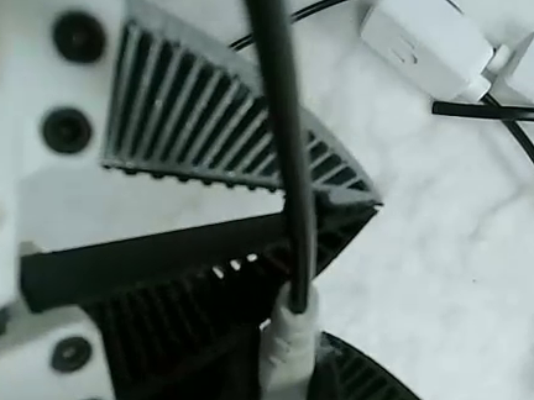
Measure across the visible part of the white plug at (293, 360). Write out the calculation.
True size ~ 1.2 cm
Edges: (259, 357), (314, 362)
Apparent size = sqrt((314 - 259)**2 + (362 - 357)**2) = 55 px
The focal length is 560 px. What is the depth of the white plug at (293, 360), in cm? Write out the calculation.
Distance from the camera = focal length * true size / apparent size = 560 * 1.2 / 55 = 12.2 cm
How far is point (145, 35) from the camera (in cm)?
7.9
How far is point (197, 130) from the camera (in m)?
0.094
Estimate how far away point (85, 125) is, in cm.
7.4
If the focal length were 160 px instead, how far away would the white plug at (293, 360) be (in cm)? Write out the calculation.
Distance from the camera = focal length * true size / apparent size = 160 * 1.2 / 55 = 3.5 cm
